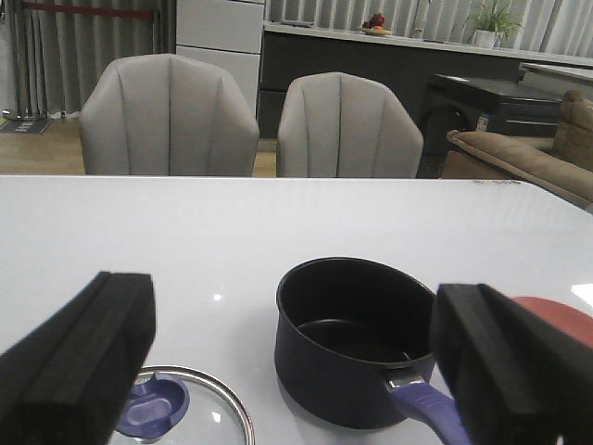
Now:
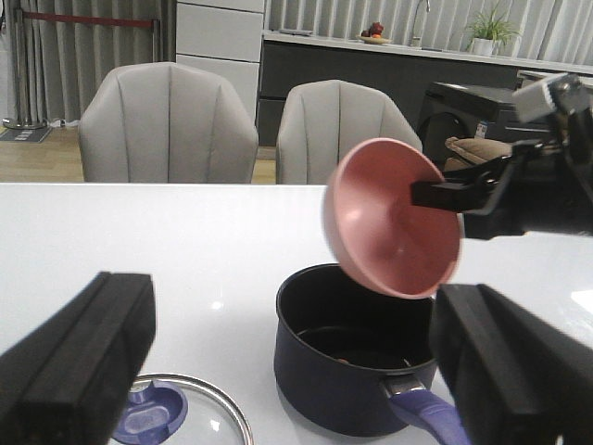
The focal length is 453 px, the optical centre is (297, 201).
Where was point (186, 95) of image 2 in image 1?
[187, 87]
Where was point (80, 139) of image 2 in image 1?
[80, 131]
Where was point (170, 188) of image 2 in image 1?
[170, 181]
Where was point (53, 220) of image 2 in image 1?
[54, 212]
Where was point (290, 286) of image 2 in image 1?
[291, 280]
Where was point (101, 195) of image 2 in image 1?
[102, 187]
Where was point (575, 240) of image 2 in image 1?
[576, 234]
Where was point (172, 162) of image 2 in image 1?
[173, 155]
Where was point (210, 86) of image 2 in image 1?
[211, 78]
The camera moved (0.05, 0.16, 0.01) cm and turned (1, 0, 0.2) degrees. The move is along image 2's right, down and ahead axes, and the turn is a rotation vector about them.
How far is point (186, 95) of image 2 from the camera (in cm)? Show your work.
Match in image 1: (187, 87)
Lens distortion: small
Corrected for the turn = (187, 87) rotated by (-1, 0, -0.2) degrees = (187, 96)
Parallax in x = 187 − 186 = 1 px, too small to triangulate
Estimated depth ≈ 133.1 cm
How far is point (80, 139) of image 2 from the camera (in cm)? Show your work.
Match in image 1: (80, 131)
Lens distortion: small
Corrected for the turn = (80, 131) rotated by (-1, 0, -0.2) degrees = (80, 140)
Parallax in y = 140 − 139 = 1 px, too small to triangulate
Estimated depth ≈ 118.2 cm
